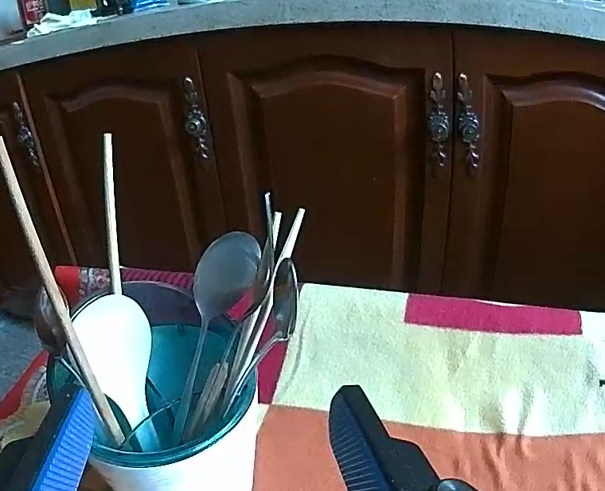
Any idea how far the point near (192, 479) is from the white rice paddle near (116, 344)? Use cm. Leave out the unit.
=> 8.8
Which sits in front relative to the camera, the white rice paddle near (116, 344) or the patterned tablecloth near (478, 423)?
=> white rice paddle
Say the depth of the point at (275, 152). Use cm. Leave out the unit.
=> 80.8
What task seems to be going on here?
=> The gripper seems to be taking a utensil out of the container or putting one in.
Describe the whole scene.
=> A container holding metal spoons, chopsticks and a white paddle stands on a surface covered by a cloth with cream, orange and dark pink blocks. Behind it are dark wooden cabinets with ornate metal handles under a grey countertop. Two blue and black gripper jaws reach in from the bottom of the view.
